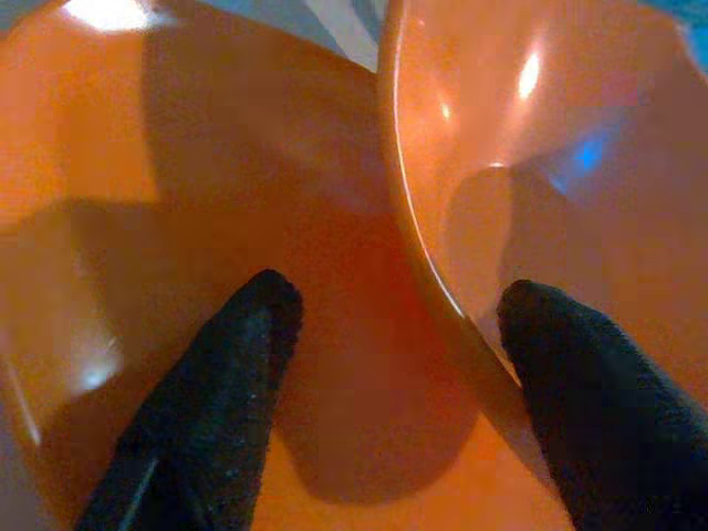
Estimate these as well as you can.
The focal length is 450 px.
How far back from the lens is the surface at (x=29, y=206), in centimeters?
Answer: Depth: 8.6 centimeters.
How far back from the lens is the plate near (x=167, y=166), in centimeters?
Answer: Depth: 11.0 centimeters.
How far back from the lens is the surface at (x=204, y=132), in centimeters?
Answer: Depth: 12.0 centimeters.
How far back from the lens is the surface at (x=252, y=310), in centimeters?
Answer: Depth: 7.9 centimeters.
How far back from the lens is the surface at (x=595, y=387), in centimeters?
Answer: Depth: 6.8 centimeters.
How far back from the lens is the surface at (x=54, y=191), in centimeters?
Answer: Depth: 9.1 centimeters.
